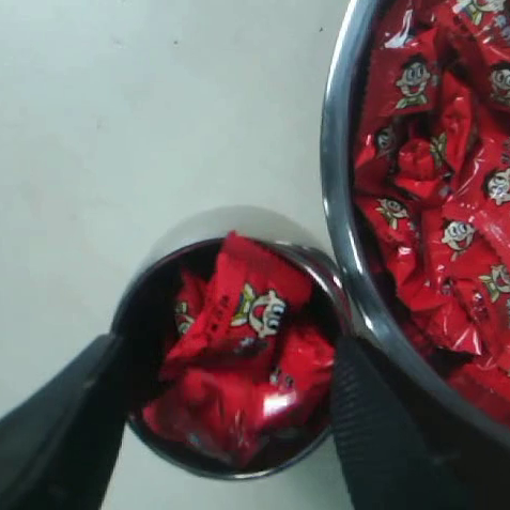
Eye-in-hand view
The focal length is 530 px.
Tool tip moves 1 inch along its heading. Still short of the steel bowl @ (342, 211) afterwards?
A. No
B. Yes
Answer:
B
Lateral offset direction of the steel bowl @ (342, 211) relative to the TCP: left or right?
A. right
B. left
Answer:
A
